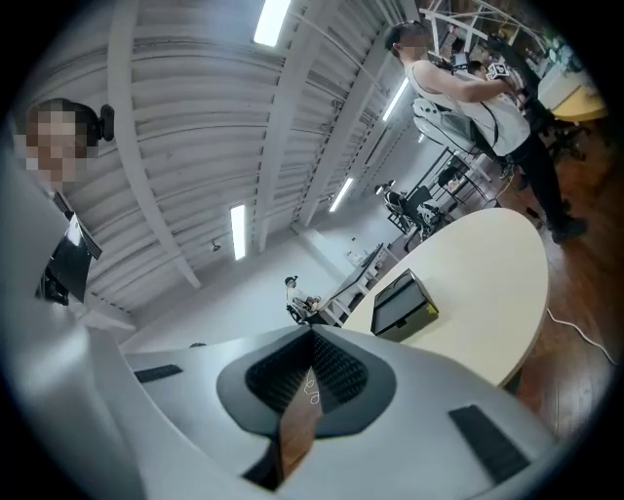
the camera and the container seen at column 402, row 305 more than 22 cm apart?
yes
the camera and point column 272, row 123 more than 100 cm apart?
yes
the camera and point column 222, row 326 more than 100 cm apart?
yes
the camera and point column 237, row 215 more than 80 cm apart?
yes
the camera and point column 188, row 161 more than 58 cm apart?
yes
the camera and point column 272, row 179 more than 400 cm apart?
no
